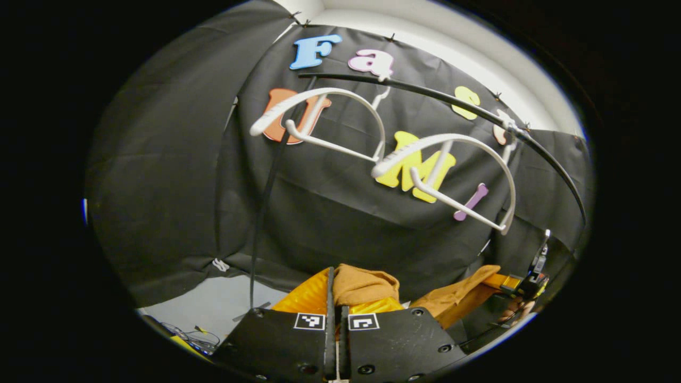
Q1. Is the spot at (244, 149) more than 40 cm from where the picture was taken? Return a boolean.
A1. True

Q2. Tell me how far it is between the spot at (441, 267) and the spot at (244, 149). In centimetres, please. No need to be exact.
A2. 132 cm.

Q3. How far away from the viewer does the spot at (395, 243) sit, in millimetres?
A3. 807 mm.

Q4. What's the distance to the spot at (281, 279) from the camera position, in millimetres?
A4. 903 mm.

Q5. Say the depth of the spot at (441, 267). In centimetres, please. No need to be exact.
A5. 82 cm.

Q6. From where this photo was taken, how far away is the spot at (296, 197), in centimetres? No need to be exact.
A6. 74 cm.

